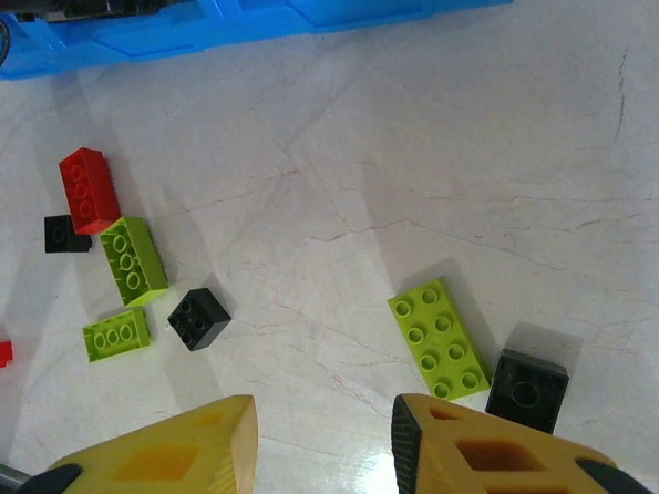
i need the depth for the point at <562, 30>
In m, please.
0.231m, roughly.
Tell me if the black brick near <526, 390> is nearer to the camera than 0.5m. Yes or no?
Yes.
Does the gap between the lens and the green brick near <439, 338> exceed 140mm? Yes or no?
Yes.
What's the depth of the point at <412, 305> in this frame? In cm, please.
It's roughly 24.3cm from the lens.
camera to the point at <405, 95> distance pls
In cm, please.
26.5cm.
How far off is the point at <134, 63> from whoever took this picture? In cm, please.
It's about 35.5cm away.
